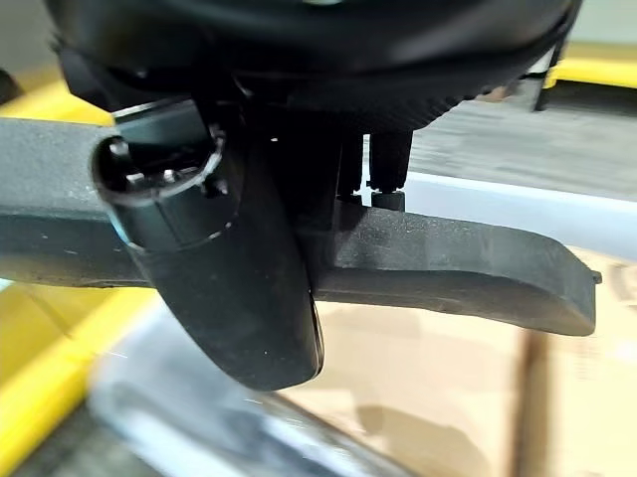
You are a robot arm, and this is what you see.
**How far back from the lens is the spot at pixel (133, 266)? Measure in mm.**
82 mm

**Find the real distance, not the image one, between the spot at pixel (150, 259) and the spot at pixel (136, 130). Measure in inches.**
1.0 in

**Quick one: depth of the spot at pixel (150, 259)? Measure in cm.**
6.3 cm

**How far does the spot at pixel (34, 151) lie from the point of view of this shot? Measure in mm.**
73 mm

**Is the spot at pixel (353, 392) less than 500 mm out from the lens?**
yes

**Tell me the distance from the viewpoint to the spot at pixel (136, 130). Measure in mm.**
56 mm

